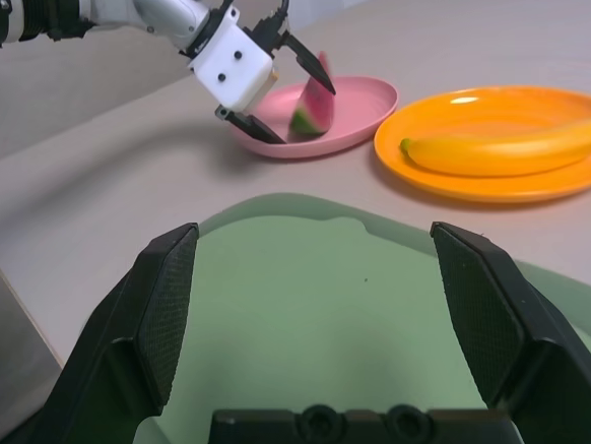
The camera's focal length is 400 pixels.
Operator: Give me the depth of point <293, 280>. Answer in millimetres.
Robot: Its depth is about 260mm.
Operator: Give me the depth of point <39, 116>. Answer in millimetres.
Robot: Its depth is about 953mm.
Operator: Give me the depth of point <454, 160>. Answer in millimetres.
Robot: Its depth is about 296mm.
Operator: Give me the depth of point <26, 277>. Answer in millimetres.
Robot: Its depth is about 311mm.
Operator: Give me the depth of point <440, 331>. Answer in millimetres.
Robot: Its depth is about 210mm.
Operator: Give me the depth of point <50, 420>. Answer in millimetres.
Robot: Its depth is about 63mm.
